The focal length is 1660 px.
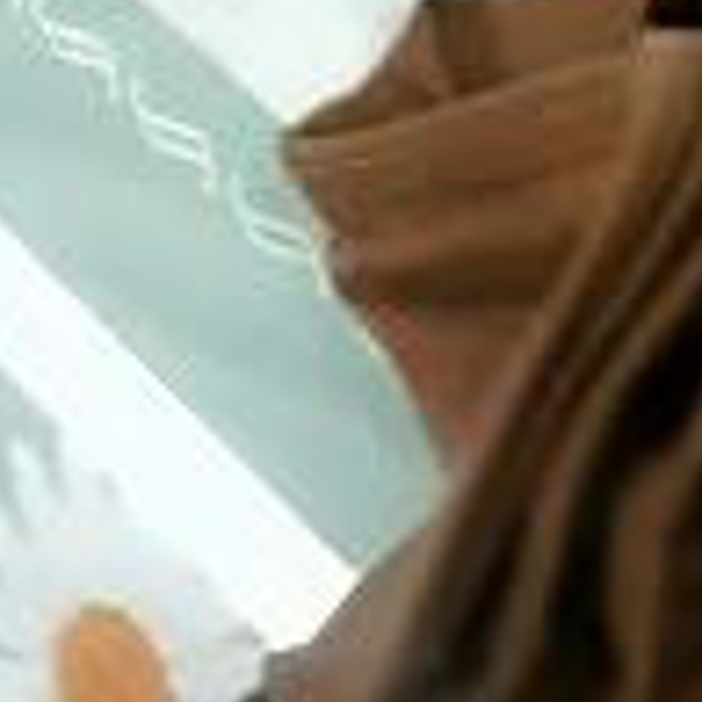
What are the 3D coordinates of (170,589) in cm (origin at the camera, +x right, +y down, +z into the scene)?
(-4.0, 5.3, 36.6)

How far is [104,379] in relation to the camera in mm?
373

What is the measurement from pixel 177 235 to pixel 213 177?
0.055ft

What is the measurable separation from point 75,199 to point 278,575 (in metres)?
0.10

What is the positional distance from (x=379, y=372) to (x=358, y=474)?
22 millimetres

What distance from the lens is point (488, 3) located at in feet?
0.96

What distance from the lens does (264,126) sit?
13.20 inches

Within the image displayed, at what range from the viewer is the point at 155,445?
1.195 ft

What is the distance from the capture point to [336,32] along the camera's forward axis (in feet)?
1.05

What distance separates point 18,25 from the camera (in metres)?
0.38

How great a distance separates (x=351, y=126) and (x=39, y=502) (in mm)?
135

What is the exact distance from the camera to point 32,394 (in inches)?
15.35

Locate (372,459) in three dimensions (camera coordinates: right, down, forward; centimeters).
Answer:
(0.4, 2.1, 32.5)

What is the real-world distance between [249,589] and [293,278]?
0.223 feet

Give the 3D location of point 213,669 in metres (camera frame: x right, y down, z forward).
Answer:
(-0.030, 0.069, 0.359)

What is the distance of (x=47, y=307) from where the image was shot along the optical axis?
384mm

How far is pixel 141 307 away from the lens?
0.36 m

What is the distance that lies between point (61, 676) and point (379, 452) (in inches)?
4.63
